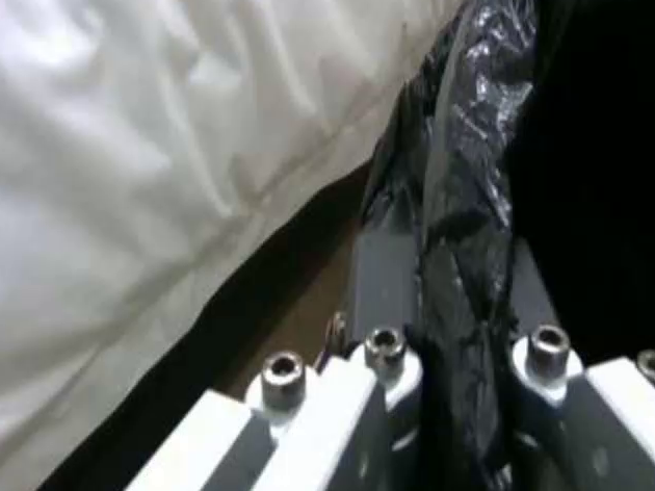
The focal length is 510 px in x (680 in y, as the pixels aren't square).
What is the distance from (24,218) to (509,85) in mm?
244

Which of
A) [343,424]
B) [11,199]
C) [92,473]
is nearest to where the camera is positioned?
[343,424]

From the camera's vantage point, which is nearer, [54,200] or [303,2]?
[54,200]

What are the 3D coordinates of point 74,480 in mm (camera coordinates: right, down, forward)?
(-170, 119, 371)

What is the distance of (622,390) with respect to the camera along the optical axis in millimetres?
72

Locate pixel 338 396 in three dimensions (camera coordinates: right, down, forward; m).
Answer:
(0.002, 0.018, 0.081)

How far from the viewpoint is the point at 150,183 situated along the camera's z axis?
32.5 cm

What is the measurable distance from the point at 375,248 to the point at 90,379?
0.279 metres

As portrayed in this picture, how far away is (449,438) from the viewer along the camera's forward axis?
0.288 feet

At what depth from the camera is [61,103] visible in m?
0.271

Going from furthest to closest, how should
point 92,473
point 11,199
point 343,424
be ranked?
1. point 92,473
2. point 11,199
3. point 343,424

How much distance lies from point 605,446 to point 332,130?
17.00 inches

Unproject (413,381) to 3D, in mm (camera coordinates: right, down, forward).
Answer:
(15, 18, 89)

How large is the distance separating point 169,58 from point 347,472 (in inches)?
11.26

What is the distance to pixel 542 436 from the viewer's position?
0.086 m

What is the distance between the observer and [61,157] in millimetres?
275

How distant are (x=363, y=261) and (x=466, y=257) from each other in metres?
0.024

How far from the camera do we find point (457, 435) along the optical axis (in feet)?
0.282

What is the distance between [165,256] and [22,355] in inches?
3.73

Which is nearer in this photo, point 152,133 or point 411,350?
point 411,350

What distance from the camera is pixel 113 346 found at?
0.348m

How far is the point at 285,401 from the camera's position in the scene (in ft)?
0.286
